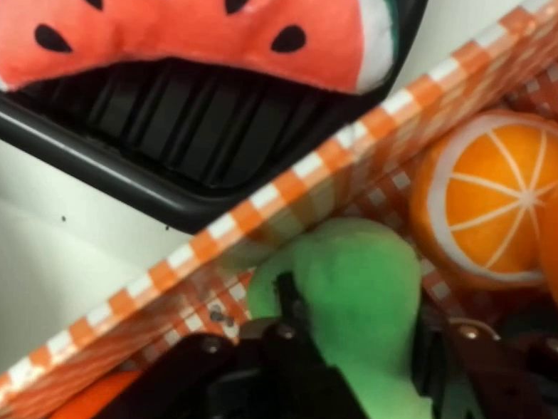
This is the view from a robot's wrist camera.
Width across the round orange toy at (490, 171), please. In centimetres, please. Answer in a sentence.
The real-world width of the round orange toy at (490, 171) is close to 3.7 centimeters.
If you measured the round orange toy at (490, 171) with a tape, what would you get along its longest side? In centimetres, please. Answer in a sentence.
At full length, the round orange toy at (490, 171) measures close to 5.4 centimeters.
